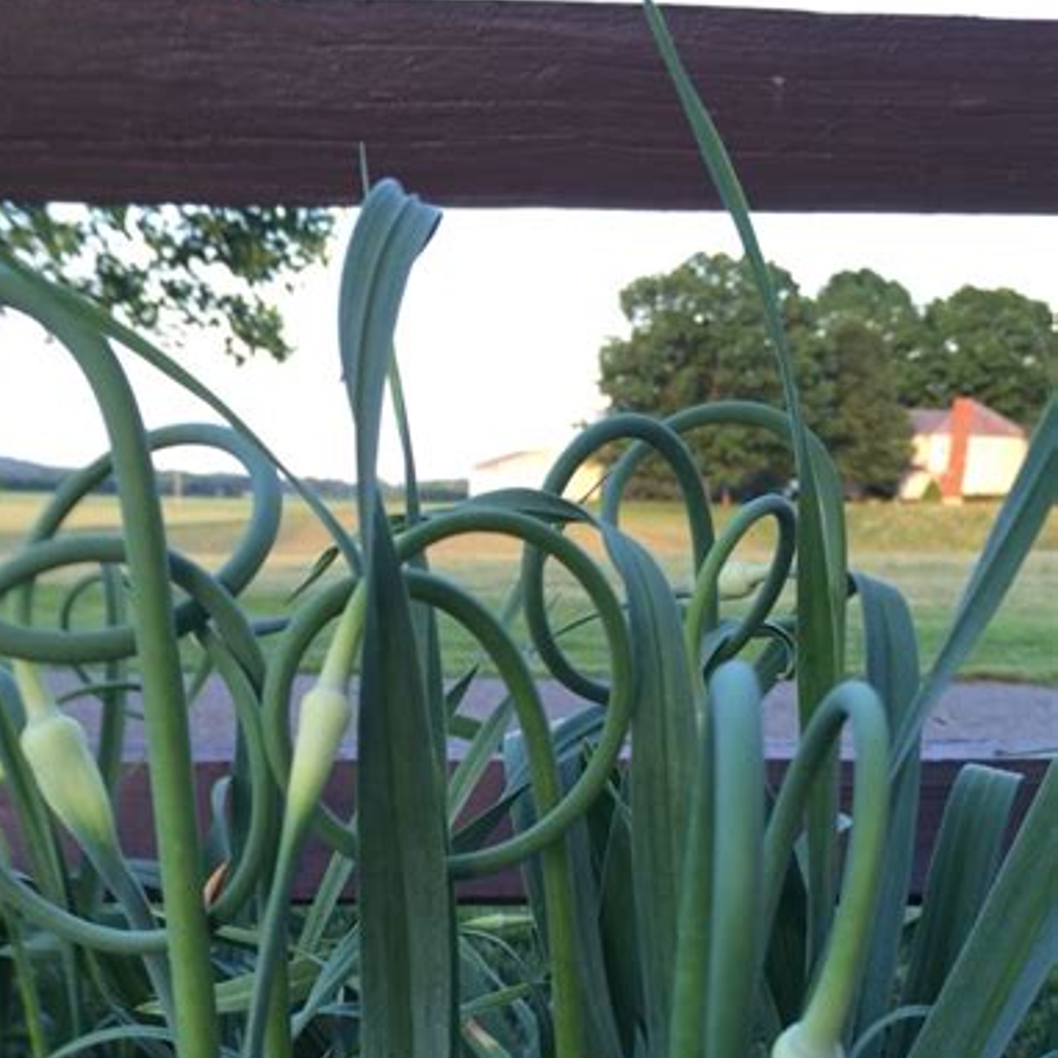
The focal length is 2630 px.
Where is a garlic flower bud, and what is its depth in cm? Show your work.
Pixel: (65, 765)
Endpoints: (18, 663), (101, 851)
Size in the image = √((101 − 18)² + (851 − 663)²) = 206 px
Real size ≈ 4.6 cm
Depth = focal length × real size / size in the image = 2630 × 4.6 / 206 = 58.7 cm
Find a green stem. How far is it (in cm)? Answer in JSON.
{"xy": [167, 840], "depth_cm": 57.0}
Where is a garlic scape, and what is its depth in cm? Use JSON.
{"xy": [272, 934], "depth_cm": 58.3}
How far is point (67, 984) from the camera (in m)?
0.977
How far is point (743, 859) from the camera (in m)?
0.492
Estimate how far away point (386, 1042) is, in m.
0.619
